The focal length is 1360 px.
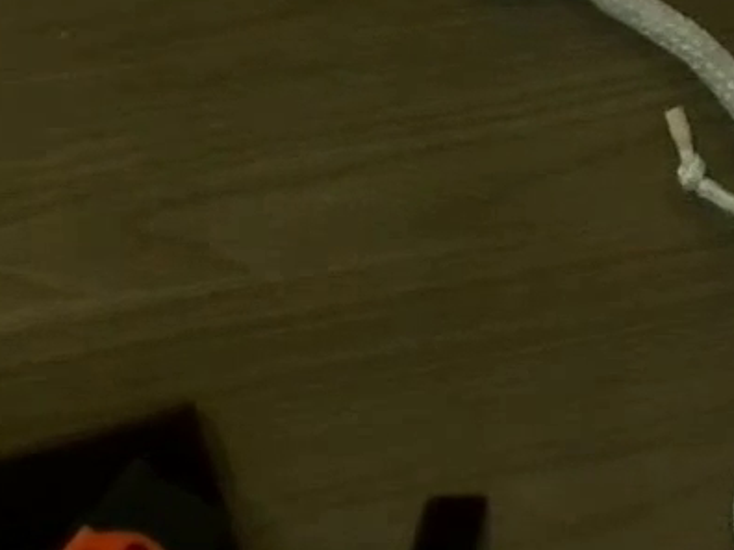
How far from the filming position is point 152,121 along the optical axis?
50.3cm

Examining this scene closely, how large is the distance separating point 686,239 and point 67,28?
9.07 inches

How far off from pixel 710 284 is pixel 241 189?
175 millimetres

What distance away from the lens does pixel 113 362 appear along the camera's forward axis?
51.5 cm

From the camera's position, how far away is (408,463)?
0.513 meters

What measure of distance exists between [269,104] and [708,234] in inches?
6.54

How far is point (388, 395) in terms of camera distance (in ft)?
1.676

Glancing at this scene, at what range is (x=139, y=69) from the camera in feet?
1.642

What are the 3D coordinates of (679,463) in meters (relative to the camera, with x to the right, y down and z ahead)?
(0.119, 0.072, 0.506)

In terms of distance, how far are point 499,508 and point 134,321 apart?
0.150 m

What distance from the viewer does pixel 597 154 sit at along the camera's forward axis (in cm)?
49.6

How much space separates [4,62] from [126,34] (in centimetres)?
4.2

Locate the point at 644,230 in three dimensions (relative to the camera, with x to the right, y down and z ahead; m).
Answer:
(0.103, -0.017, 0.498)

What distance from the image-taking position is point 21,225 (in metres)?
0.510

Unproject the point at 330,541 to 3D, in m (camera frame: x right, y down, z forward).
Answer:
(-0.013, 0.101, 0.518)

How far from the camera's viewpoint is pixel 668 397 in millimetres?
503

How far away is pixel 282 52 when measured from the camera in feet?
1.632

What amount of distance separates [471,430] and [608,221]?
9.4 centimetres
